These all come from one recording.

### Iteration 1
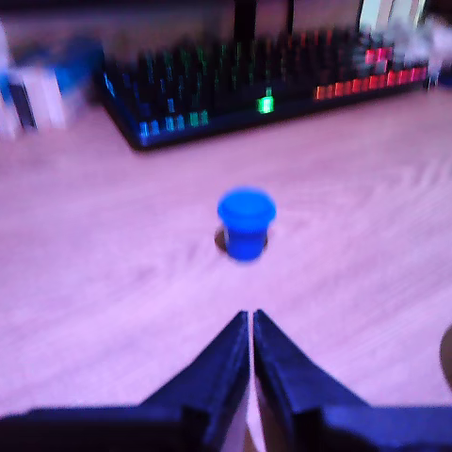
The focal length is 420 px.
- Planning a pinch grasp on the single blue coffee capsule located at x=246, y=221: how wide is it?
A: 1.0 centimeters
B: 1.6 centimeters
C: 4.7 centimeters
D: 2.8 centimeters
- D
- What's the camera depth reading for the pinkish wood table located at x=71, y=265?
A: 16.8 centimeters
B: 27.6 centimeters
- B

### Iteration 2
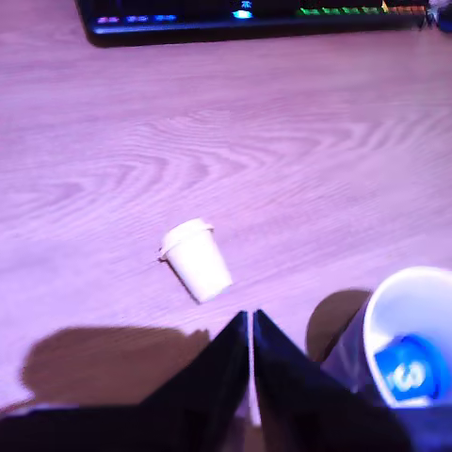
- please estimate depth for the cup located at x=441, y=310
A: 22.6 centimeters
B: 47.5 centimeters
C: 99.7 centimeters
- A
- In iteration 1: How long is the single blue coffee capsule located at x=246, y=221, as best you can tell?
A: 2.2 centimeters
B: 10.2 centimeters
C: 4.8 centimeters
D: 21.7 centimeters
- C
